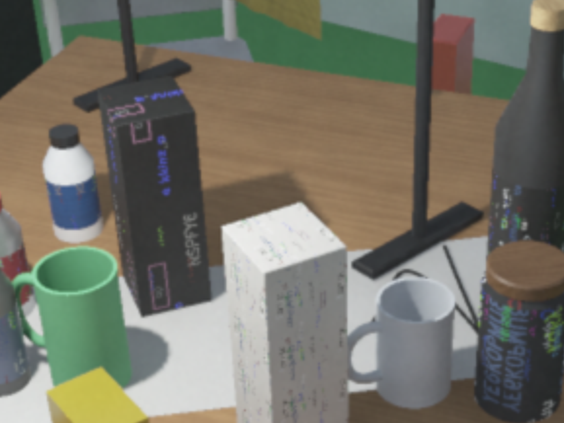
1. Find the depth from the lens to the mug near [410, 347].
Depth: 105.4 cm.
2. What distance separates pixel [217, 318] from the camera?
The depth is 120.8 cm.
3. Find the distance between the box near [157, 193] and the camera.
I'd say 115.1 cm.
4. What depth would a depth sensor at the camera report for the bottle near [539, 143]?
Somewhere near 107.7 cm.
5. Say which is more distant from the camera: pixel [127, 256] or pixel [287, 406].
Pixel [127, 256], by depth.
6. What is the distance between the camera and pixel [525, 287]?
It's about 99.0 cm away.
